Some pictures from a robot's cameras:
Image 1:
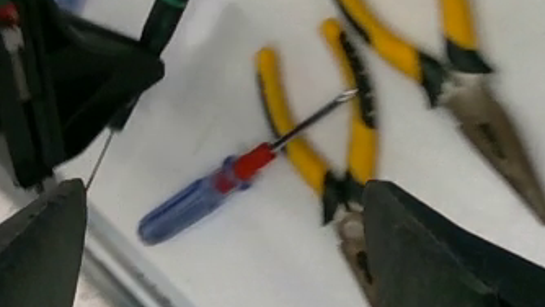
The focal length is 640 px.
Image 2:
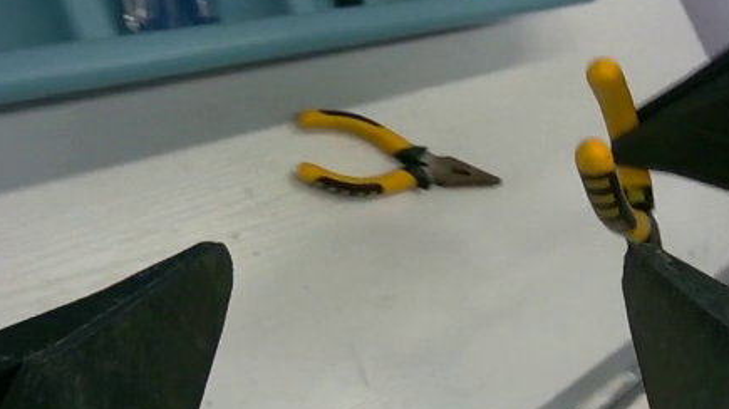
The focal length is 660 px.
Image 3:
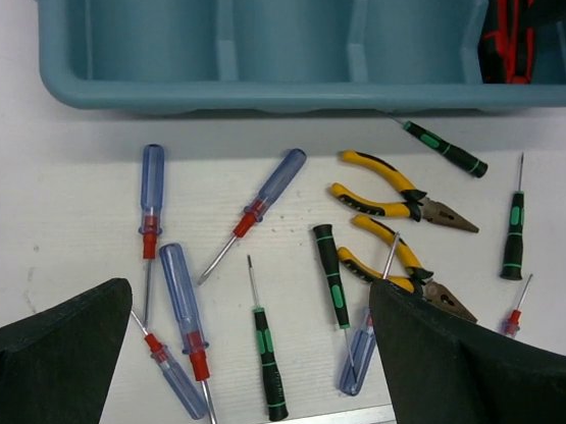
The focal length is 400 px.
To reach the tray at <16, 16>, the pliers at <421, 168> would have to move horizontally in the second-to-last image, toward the left.
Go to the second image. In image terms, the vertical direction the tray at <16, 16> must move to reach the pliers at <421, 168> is down.
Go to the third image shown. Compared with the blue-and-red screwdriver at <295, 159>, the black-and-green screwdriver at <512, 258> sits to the right in the photo.
